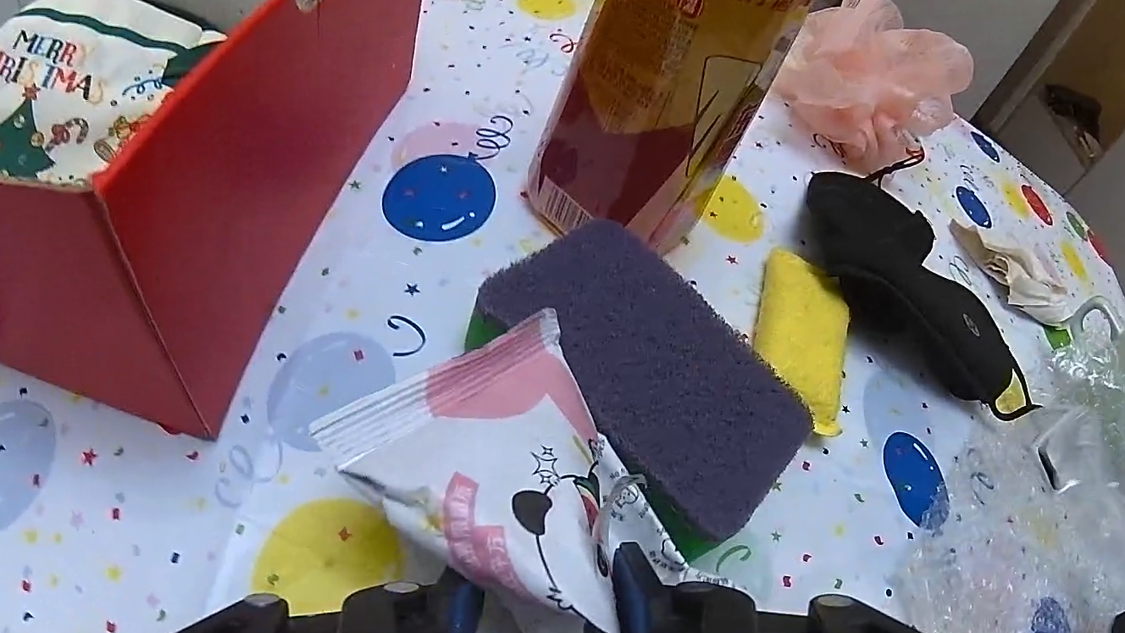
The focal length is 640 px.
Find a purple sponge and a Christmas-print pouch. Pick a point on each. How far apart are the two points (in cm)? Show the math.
Purple sponge: at (678, 390), depth ≈ 19.1 cm
Christmas-print pouch: at (62, 84), depth ≈ 17.4 cm
Difference in the image plane ≈ 26.7 cm
Depth difference = 19.1 - 17.4 = 1.7 cm
Total distance = sqrt(difference in the image plane^2 + depth difference^2) = sqrt(26.7^2 + 1.7^2) = 26.8 cm
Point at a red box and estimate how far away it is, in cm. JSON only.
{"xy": [132, 291], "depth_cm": 11.1}
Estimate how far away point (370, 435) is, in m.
0.129
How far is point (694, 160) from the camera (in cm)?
20.0
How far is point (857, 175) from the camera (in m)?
0.342
